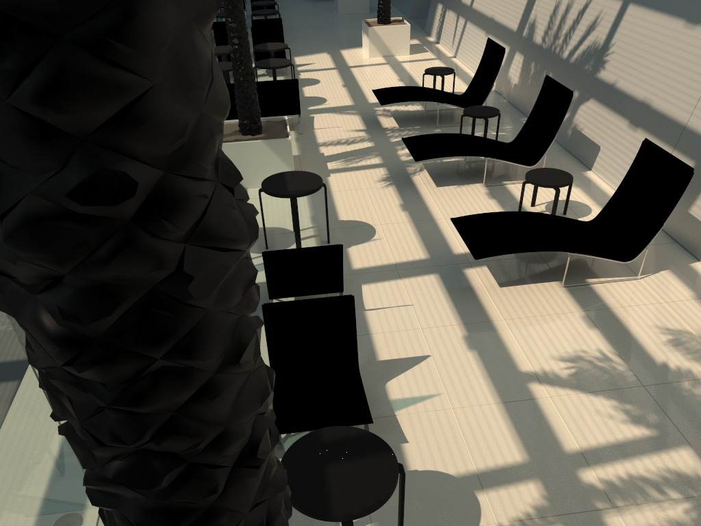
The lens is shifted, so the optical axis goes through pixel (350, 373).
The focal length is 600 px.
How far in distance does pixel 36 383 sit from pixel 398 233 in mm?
4859

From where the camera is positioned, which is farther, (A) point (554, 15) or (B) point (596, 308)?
(A) point (554, 15)

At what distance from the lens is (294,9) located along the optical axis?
65.4 ft

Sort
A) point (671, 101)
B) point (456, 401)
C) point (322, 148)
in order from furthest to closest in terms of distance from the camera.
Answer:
point (322, 148), point (671, 101), point (456, 401)

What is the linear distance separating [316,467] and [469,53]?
12.7 meters

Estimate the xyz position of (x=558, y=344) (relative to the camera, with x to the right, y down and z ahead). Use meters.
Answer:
(1.90, -0.27, 5.44)

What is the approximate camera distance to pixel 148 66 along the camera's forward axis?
41 cm

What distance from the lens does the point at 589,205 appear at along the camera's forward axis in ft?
25.2

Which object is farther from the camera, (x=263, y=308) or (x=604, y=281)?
(x=604, y=281)

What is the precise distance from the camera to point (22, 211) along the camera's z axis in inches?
17.1

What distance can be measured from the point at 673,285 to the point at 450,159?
4151 millimetres

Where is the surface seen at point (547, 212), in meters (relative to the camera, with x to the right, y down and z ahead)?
(2.50, -2.04, 7.54)

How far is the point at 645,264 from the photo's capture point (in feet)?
21.3

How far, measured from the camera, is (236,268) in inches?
22.0

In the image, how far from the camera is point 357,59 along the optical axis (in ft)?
46.7

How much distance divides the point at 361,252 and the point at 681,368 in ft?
11.5

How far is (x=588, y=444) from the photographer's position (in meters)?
4.49

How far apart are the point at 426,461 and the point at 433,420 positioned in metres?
0.45

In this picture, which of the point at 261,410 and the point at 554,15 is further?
the point at 554,15

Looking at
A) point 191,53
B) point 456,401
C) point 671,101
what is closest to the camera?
point 191,53

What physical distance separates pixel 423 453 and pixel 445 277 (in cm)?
259

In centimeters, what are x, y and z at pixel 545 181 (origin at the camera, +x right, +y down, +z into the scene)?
(229, -226, 702)

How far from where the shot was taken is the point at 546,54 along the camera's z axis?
995 centimetres
